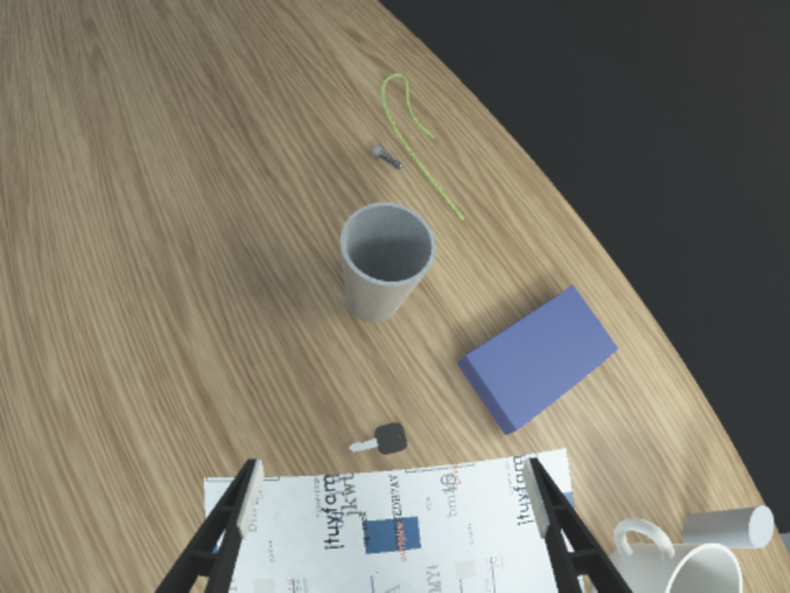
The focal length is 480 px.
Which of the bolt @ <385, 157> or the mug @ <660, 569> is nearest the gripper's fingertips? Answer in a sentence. Of the mug @ <660, 569> and the bolt @ <385, 157>, the fingertips are closer to the mug.
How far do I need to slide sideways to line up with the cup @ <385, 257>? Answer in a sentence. The sideways correction needed to align the end effector with the cup @ <385, 257> is 0.5 centimeters left.
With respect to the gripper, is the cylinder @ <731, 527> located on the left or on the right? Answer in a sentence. With the gripper as reference, the cylinder @ <731, 527> sits to the right.
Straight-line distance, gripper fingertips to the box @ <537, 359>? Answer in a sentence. The distance separating the box @ <537, 359> from the fingertips is 27.7 centimeters.
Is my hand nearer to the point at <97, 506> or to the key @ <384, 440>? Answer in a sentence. Comparing distances from the fingertips to the point at <97, 506> and to the key @ <384, 440>, the shorter one belongs to the key @ <384, 440>.
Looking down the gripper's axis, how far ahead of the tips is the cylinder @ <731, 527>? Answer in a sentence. Along where the gripper points, the separation between its tips and the cylinder @ <731, 527> is 9.7 centimeters.
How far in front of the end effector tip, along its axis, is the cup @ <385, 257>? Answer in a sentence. Counting only the direction the gripper points, the cup @ <385, 257> is ahead of the jaw tips by 27.2 centimeters.
